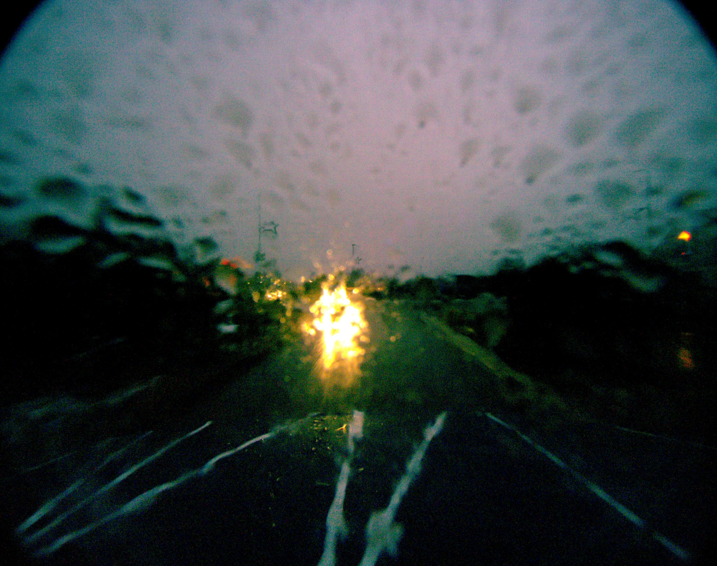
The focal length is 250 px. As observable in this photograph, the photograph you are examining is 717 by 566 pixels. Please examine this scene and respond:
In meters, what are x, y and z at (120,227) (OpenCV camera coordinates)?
(-11.97, -2.89, 12.58)

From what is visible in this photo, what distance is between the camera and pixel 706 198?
885cm

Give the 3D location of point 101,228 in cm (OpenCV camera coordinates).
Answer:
(-1218, -271, 1187)

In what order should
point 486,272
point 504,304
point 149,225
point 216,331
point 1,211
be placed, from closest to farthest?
1. point 504,304
2. point 216,331
3. point 1,211
4. point 149,225
5. point 486,272

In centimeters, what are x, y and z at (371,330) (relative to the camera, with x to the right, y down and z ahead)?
(41, 162, 915)

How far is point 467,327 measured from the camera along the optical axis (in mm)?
7938

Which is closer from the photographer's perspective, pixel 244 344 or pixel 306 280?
pixel 244 344

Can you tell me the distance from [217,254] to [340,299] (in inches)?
298

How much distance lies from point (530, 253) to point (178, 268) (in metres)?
17.3

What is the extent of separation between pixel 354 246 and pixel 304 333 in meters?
33.4

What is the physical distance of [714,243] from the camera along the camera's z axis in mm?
8859

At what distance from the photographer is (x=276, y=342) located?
23.0ft

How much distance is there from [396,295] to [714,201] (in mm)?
17118

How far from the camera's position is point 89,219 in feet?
40.8

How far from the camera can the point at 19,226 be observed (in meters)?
10.3

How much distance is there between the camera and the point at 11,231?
10.3 m

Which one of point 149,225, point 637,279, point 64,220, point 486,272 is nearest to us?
point 64,220

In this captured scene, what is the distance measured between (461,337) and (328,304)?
35.1ft

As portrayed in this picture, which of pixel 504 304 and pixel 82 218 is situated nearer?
pixel 504 304

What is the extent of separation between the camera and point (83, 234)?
12.3m

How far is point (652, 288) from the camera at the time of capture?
15.6 meters

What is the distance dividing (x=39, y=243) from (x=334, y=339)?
1304 cm

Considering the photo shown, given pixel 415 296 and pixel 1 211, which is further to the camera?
pixel 415 296
